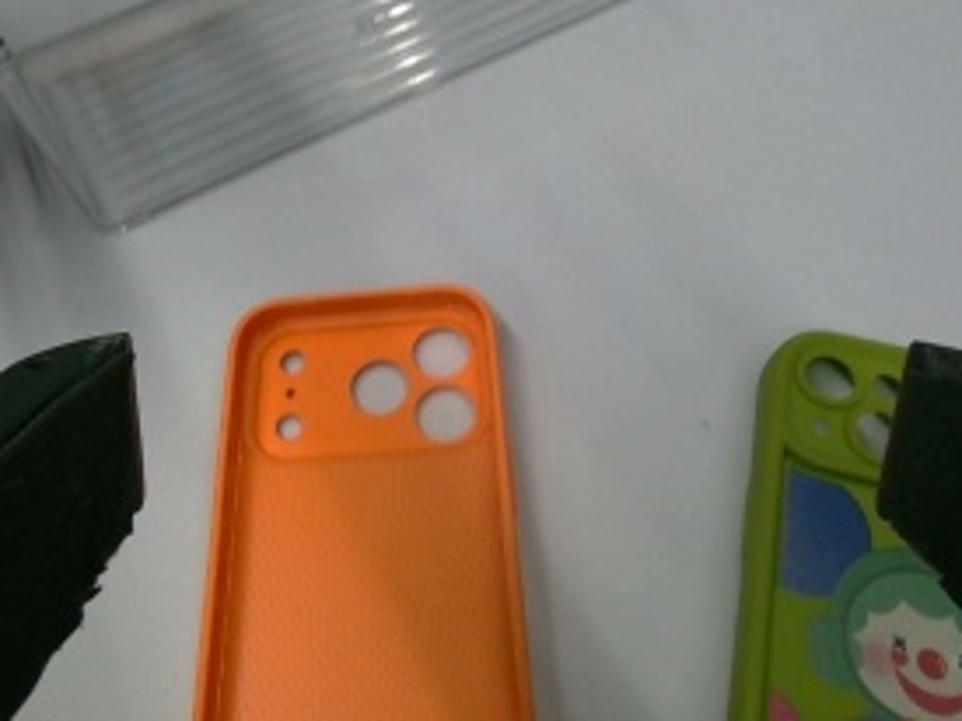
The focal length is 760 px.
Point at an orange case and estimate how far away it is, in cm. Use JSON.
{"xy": [365, 624], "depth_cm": 18.4}
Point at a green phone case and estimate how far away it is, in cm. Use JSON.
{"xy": [862, 649], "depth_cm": 16.3}
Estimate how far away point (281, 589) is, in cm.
19.0
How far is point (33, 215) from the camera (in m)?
0.270
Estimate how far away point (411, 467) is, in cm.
20.4
